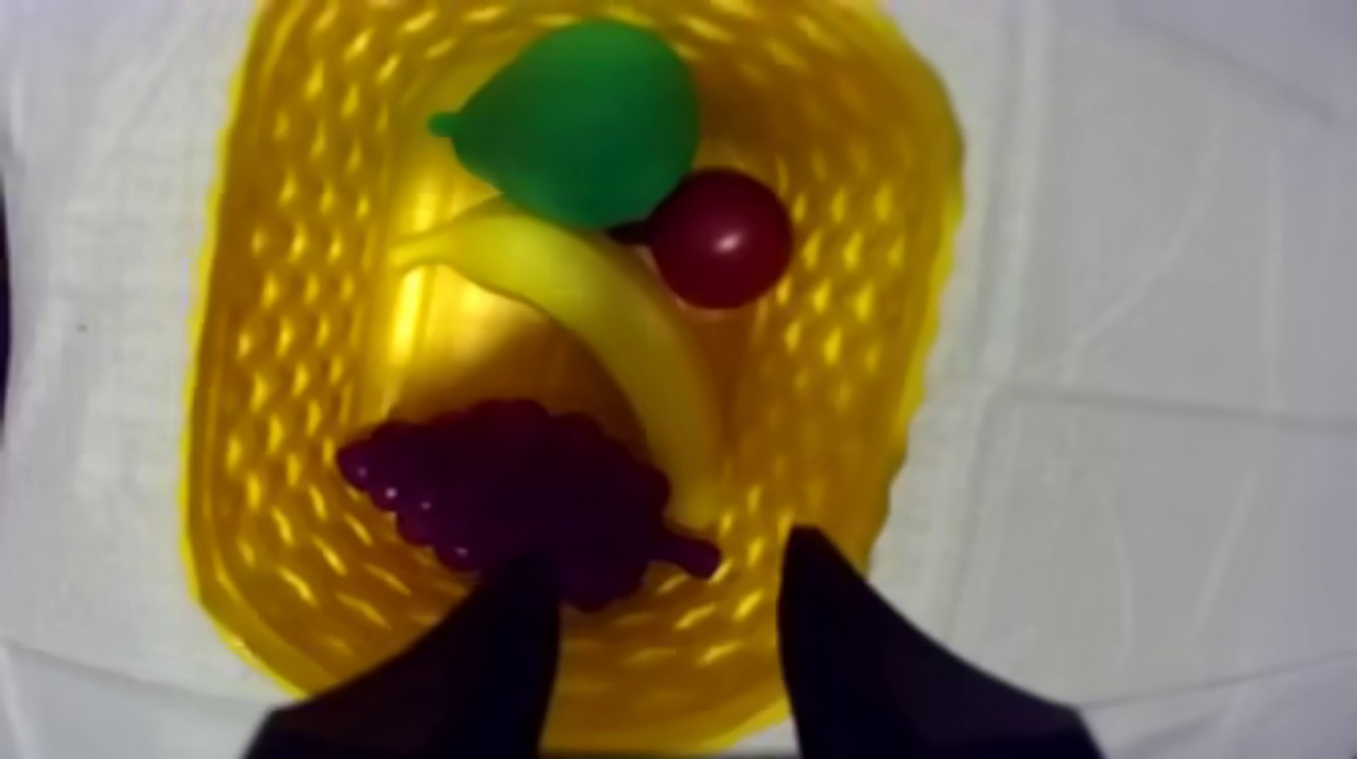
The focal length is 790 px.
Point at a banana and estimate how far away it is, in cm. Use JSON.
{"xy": [604, 303], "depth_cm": 24.1}
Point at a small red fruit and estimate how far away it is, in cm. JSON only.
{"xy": [721, 239], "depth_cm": 23.8}
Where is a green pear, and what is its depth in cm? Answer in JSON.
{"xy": [574, 116], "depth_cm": 20.7}
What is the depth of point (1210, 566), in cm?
34.5
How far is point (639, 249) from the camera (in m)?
0.250
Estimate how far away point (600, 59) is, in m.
0.204
